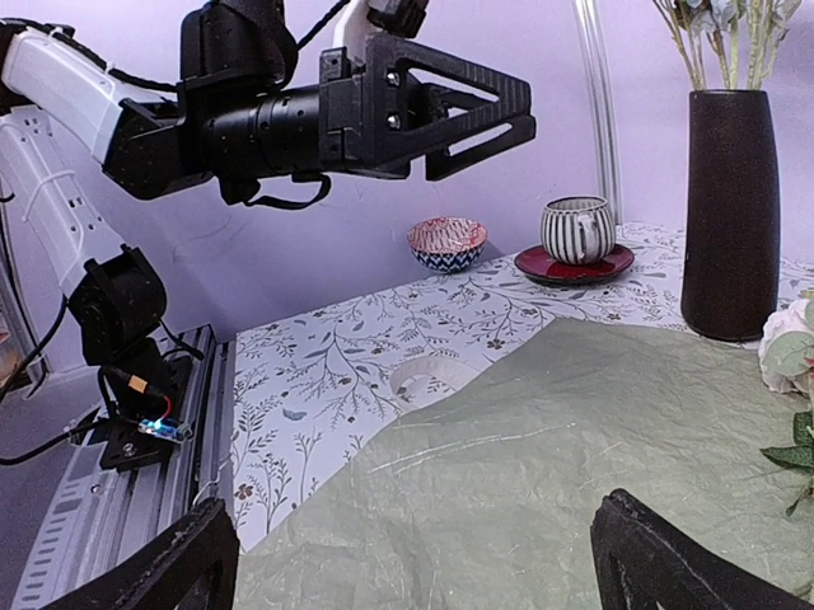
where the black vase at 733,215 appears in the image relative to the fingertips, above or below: above
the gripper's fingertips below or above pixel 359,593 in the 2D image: above
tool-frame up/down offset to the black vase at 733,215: 0.03 m up
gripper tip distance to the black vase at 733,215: 0.34 m
